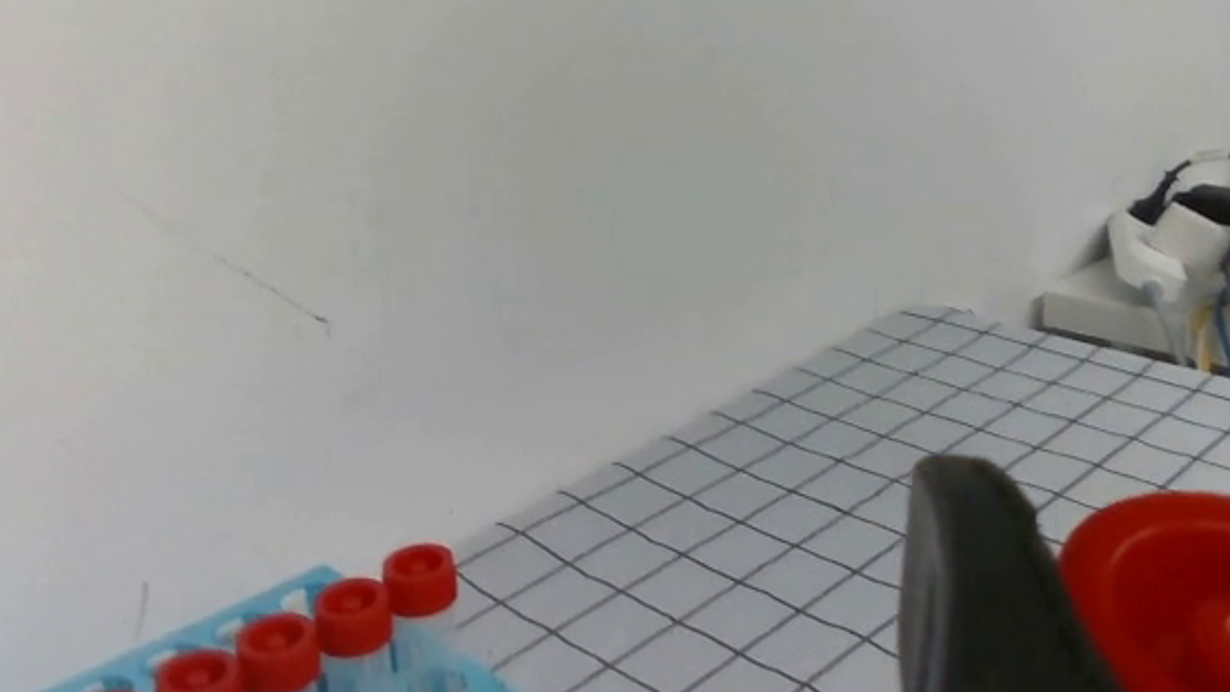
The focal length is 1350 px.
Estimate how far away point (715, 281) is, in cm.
85.5
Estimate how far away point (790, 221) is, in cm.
90.2
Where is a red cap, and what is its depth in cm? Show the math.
Pixel: (419, 572)
Edge pixels: (387, 587), (456, 573)
Span in the image = √((456 - 387)² + (587 - 573)²) = 70 px
Real span ≈ 2.6 cm
Depth = focal length × real span / span in the image = 1350 × 2.6 / 70 = 50.1 cm
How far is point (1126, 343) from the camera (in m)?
1.158
